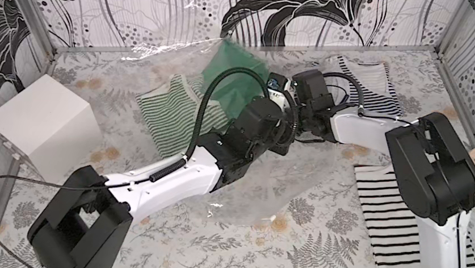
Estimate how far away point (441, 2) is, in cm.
115.7
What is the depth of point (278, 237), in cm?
88.3
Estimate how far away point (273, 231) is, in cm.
88.9
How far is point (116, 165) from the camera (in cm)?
98.6
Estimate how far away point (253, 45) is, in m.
1.266
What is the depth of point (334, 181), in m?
0.961
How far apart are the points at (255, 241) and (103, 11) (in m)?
0.737
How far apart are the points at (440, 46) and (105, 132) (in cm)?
99.7
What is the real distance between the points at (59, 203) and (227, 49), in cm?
79.5
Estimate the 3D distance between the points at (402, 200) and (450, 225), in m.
0.068
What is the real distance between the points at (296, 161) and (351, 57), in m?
0.394
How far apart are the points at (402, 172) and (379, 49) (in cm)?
75.0
